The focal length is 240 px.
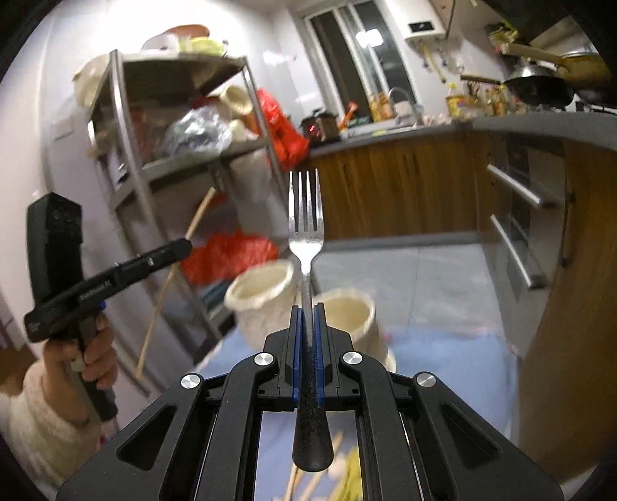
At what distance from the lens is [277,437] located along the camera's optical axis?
0.22m

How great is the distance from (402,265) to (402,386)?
1.44m

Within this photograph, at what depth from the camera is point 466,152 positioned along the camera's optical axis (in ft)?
3.51

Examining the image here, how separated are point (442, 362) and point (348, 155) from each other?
55.86 inches

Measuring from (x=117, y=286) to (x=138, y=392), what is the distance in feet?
3.08

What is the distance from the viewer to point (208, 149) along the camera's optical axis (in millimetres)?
581

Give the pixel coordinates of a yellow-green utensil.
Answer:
(347, 474)

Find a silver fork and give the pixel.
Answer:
(305, 216)

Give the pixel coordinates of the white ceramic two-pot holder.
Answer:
(266,293)

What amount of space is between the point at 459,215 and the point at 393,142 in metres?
0.62

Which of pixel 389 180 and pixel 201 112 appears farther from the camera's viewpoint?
pixel 389 180

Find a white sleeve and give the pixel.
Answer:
(48,429)

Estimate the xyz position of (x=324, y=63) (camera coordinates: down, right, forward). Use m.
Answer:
(-1.789, 0.149, 1.680)

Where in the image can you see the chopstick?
(172,270)

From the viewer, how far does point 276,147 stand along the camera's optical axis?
1312 mm

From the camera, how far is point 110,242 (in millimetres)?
625

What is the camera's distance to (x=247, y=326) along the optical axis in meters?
0.24

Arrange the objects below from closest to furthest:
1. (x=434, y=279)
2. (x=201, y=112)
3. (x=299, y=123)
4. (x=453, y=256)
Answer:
(x=201, y=112) < (x=434, y=279) < (x=453, y=256) < (x=299, y=123)

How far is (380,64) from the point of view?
1.50m

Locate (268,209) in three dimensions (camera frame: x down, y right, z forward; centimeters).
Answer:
(-27.0, -23.8, 137.5)

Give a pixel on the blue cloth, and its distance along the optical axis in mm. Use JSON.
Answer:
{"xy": [444, 366], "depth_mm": 235}

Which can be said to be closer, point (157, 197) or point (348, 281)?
point (157, 197)

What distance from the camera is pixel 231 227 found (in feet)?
3.12
